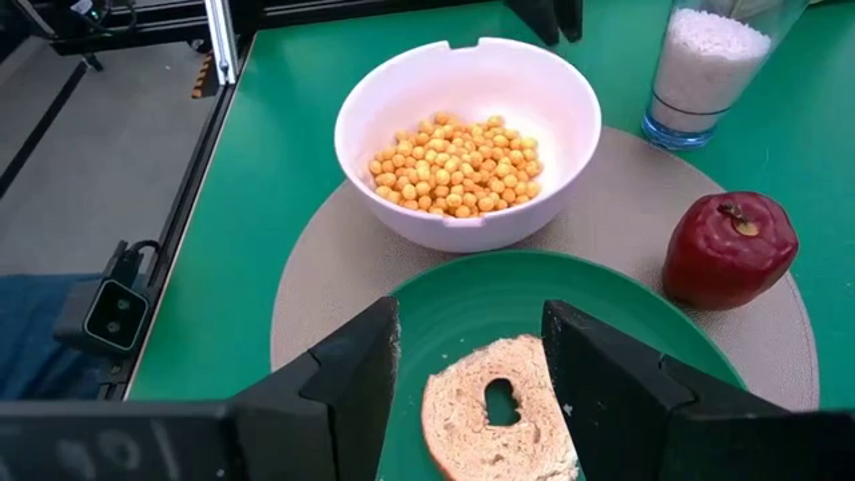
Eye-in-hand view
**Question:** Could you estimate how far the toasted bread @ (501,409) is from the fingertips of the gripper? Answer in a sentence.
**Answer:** The toasted bread @ (501,409) lies roughly 175mm from the fingertips.

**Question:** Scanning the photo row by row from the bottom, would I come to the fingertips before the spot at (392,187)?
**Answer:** Yes.

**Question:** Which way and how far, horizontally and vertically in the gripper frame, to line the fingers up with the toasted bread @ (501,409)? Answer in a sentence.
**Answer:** To center the toasted bread @ (501,409) on the tool axis, the gripper moves 30mm right and 129mm down.

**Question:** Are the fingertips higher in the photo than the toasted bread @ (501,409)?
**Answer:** Yes.

